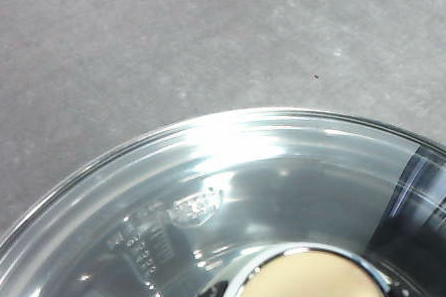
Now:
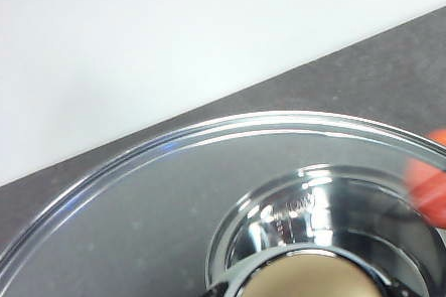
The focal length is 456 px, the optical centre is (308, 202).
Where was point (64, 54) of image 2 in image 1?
out of view
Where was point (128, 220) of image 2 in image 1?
out of view
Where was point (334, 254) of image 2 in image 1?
moved
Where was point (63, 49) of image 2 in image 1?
out of view
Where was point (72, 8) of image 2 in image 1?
out of view
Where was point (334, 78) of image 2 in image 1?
out of view
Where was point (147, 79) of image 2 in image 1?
out of view
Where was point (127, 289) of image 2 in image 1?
out of view
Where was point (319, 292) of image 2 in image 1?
moved
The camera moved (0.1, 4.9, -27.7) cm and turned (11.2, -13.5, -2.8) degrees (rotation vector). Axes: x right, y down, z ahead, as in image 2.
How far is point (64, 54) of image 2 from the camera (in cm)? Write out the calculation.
Same point in image 1: out of view, so can't triangulate
Depth ≈ 66.1 cm
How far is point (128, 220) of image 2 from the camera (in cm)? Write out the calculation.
Same point in image 1: out of view, so can't triangulate
Depth ≈ 18.9 cm
